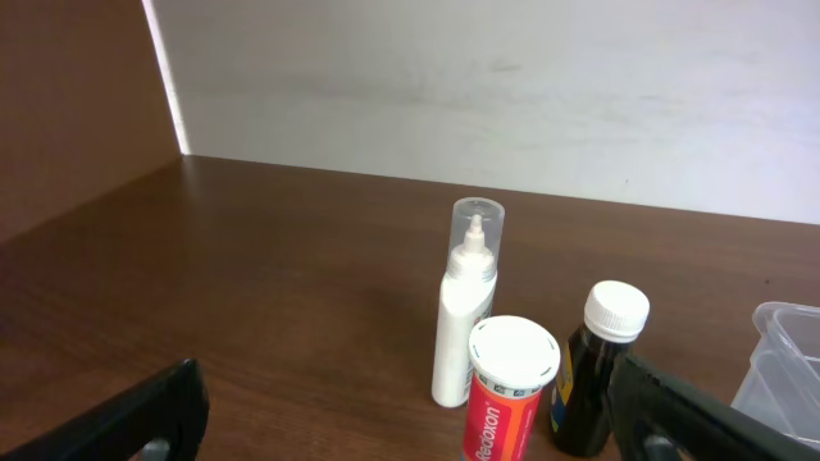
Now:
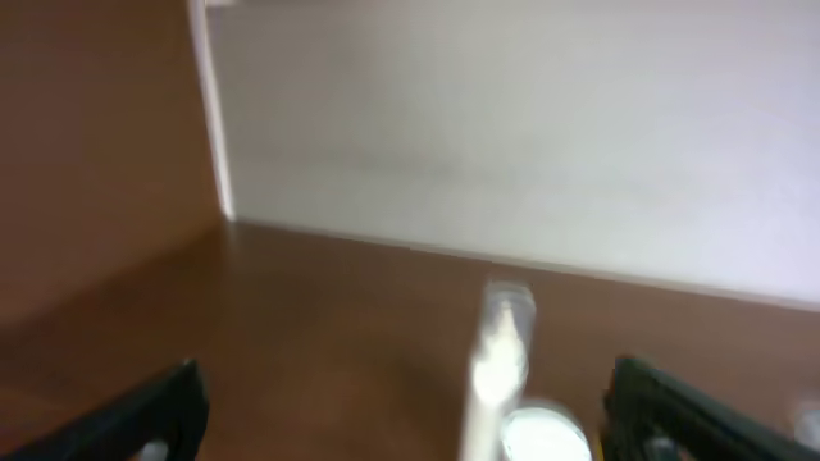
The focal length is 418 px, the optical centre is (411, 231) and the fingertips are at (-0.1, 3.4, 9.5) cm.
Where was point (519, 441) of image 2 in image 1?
[487, 345]
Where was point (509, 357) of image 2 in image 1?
[478, 270]
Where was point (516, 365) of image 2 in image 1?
[486, 275]
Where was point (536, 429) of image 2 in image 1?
[504, 333]
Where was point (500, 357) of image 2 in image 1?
[469, 270]
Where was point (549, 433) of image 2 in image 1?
[517, 336]
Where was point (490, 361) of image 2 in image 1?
[459, 275]
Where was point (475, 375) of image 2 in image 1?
[445, 290]
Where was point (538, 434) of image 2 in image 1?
[507, 338]
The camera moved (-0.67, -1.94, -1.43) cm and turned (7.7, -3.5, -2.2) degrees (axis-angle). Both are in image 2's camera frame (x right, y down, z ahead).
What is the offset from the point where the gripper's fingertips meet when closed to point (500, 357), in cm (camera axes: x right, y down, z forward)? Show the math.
In image 1: (469, 270)
Lens distortion: small
Without the rotation = (469, 270) rotated by (-7.7, 3.5, 2.2) degrees = (494, 331)
Parallax in y = 331 - 357 = -26 px
Pixels from centre = 331 - 231 = 100 px
Depth = (focal length * move down - pixels from centre * move ahead) / parallax = (418 * (-1.94) - 100 * (-1.43)) / (-26) = (-810.92 - (-143)) / (-26) = -667.92 / (-26) = 25.7 cm
Right of the camera = (x - centre x) * depth / focal length = (500 - 411) * 25.7 / 418 = 5.5 cm
Down from the camera = (y - centre y) * depth / focal length = (357 - 231) * 25.7 / 418 = 7.7 cm
Offset = (right, down, depth) - fingertips = (5.5, 7.7, 25.7) - (-0.1, 3.4, 9.5) = (5.6, 4.3, 16.2) cm
Would the fingertips close on that exact spot? no
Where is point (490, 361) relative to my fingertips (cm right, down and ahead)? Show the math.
In image 1: (459, 275)
Lens distortion: small
Without the rotation = (459, 275) rotated by (-7.7, 3.5, 2.2) degrees = (484, 336)
Parallax in y = 336 - 361 = -25 px
Pixels from centre = 336 - 231 = 105 px
Depth = (focal length * move down - pixels from centre * move ahead) / parallax = (418 * (-1.94) - 105 * (-1.43)) / (-25) = (-810.92 - (-150.15)) / (-25) = -660.77 / (-25) = 26.4 cm
Right of the camera = (x - centre x) * depth / focal length = (490 - 411) * 26.4 / 418 = 5.0 cm
Down from the camera = (y - centre y) * depth / focal length = (361 - 231) * 26.4 / 418 = 8.2 cm
Offset = (right, down, depth) - fingertips = (5.0, 8.2, 26.4) - (-0.1, 3.4, 9.5) = (5.1, 4.8, 16.9) cm
Would the fingertips close on that exact spot? no
